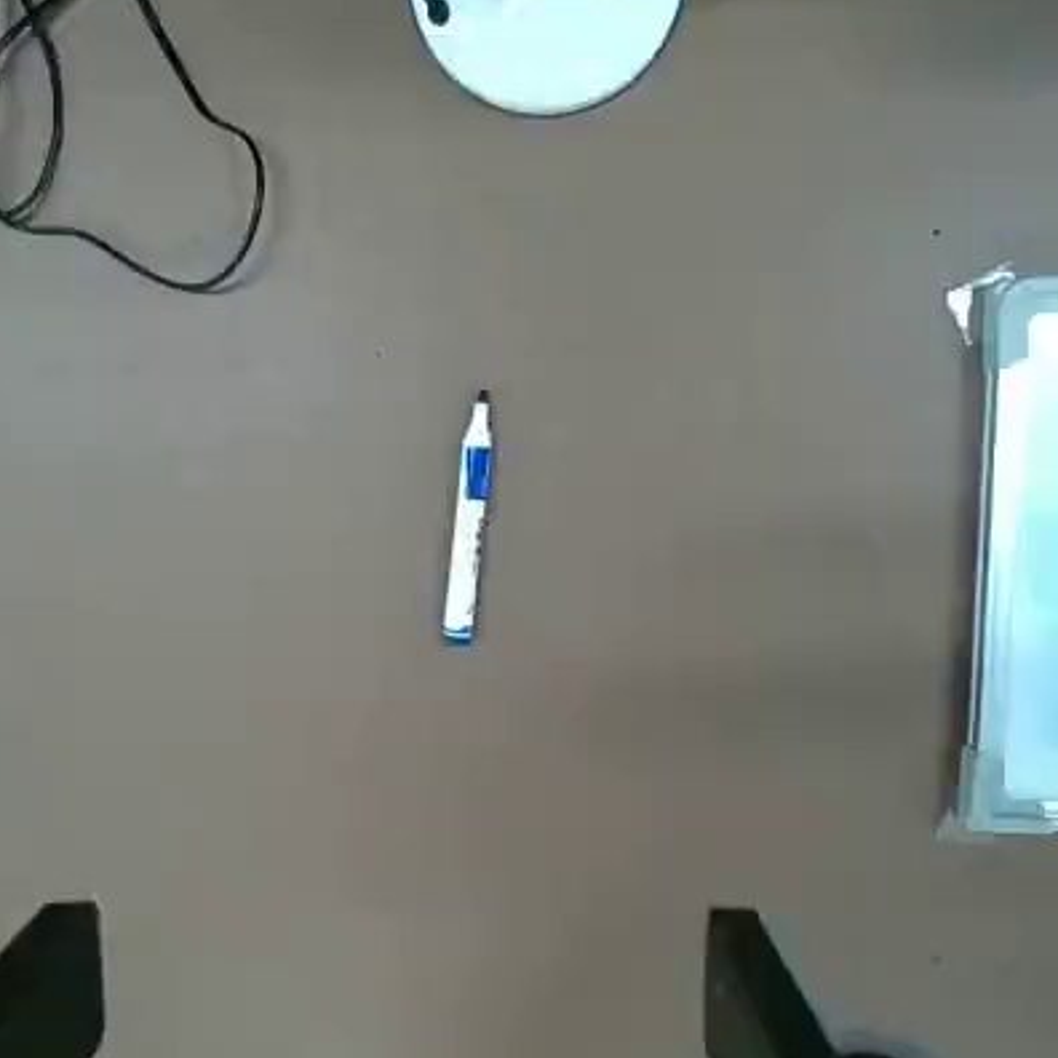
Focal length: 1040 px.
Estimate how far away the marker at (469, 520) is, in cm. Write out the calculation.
Physical span ≈ 13.5 cm
Opposite edges: (457, 642), (483, 392)
Apparent span = √((483 - 457)² + (642 - 392)²) = 251 px
Distance from the camera = focal length × physical span / apparent span = 1040 × 13.5 / 251 = 55.9 cm
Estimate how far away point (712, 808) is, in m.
0.584
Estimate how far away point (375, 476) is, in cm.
56.8
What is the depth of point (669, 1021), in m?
0.601
